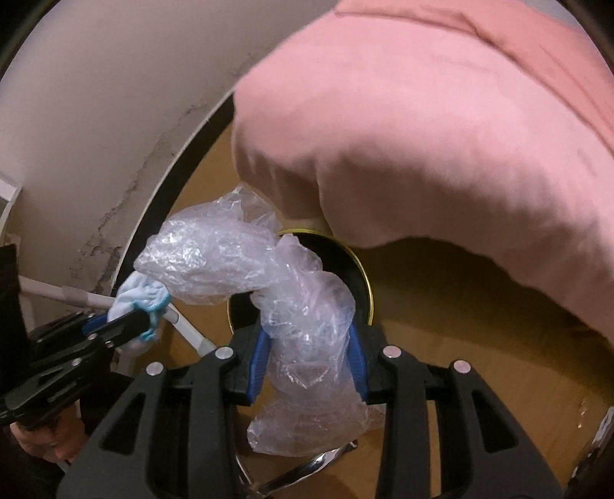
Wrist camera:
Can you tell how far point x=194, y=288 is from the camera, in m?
Depth: 0.096 meters.
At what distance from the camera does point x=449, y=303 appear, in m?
Its depth is about 0.486 meters.
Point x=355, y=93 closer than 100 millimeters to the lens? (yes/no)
No
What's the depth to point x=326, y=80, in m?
0.225 meters from the camera.
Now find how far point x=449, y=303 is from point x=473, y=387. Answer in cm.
Around 52.5 centimeters, point to point.
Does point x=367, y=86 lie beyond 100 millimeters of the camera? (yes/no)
Yes
